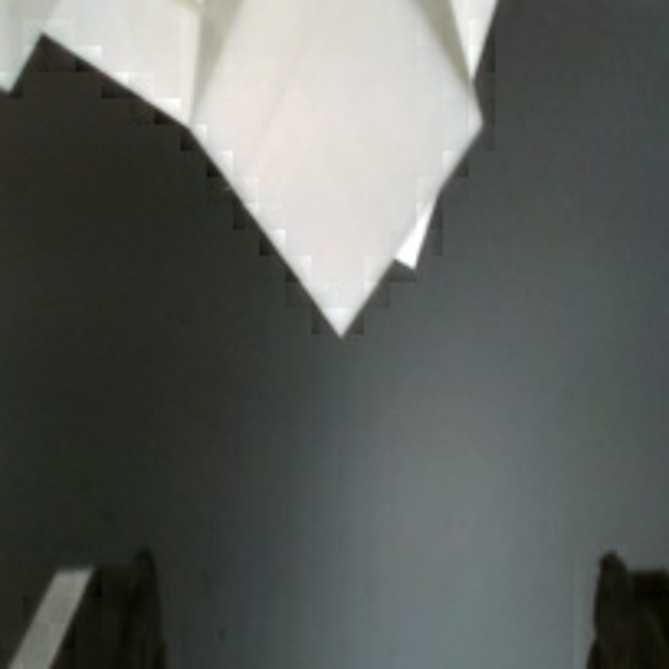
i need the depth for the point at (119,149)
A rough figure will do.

~20 centimetres

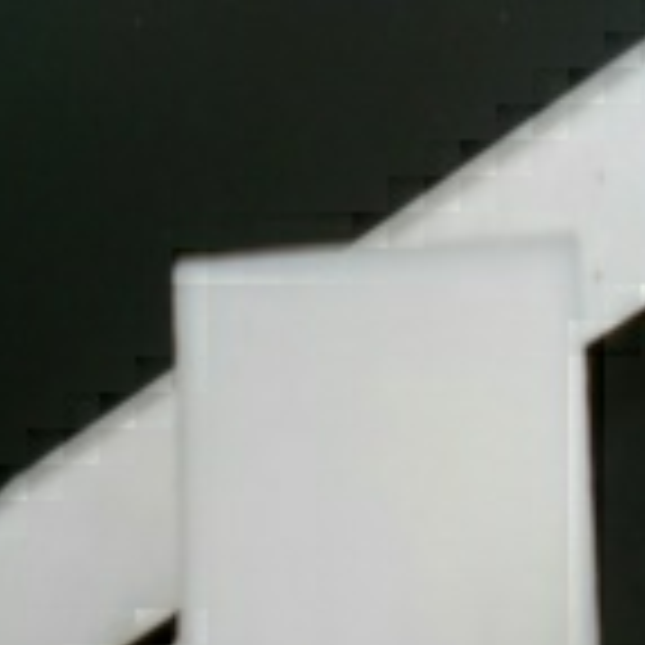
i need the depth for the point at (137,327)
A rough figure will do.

~15 centimetres

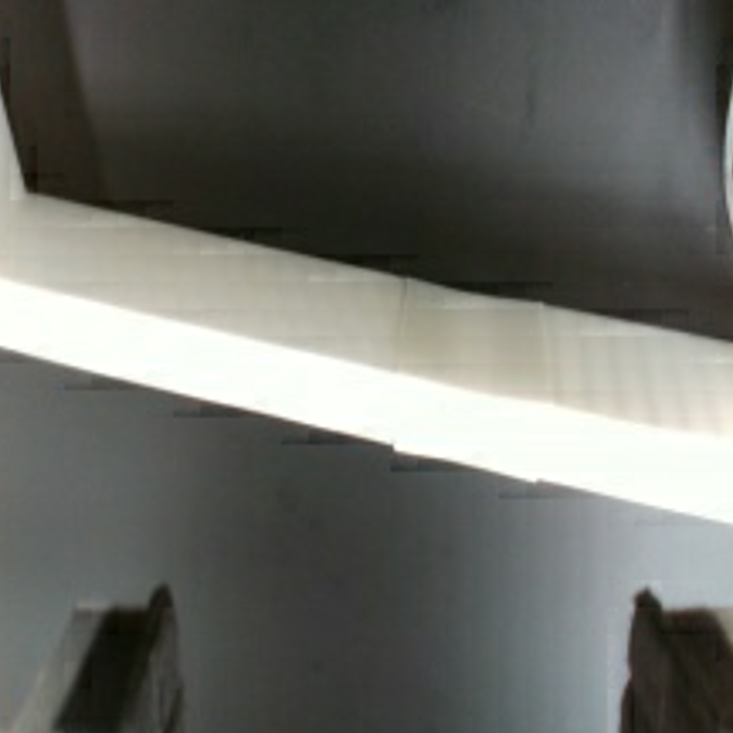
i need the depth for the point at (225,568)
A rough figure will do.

~30 centimetres

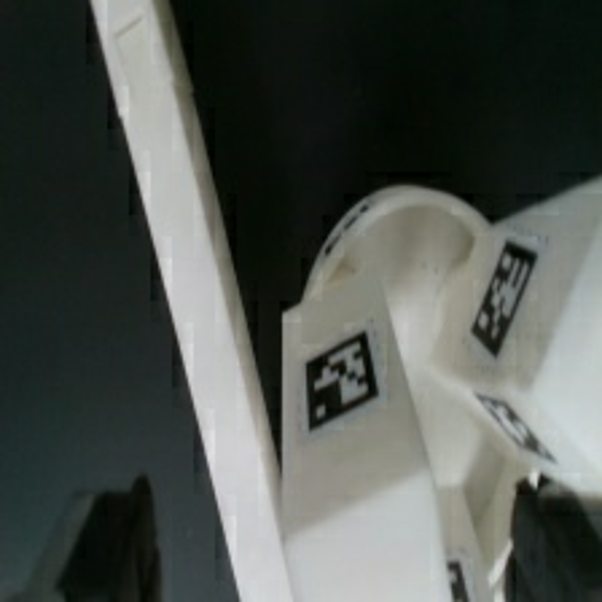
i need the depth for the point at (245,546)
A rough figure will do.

~17 centimetres

